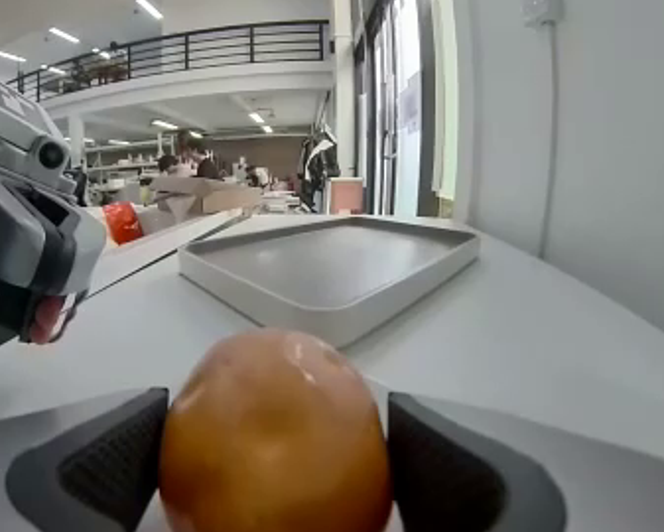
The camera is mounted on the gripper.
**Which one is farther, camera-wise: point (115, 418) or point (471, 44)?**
point (471, 44)

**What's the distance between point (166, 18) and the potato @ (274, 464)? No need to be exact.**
I get 628 cm.

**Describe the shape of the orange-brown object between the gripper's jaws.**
It is rounded, like a slightly uneven ball or egg.

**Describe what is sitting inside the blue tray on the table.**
The tray is grey, and it's empty.

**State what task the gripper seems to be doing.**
Moving a held item, perhaps to a tray.

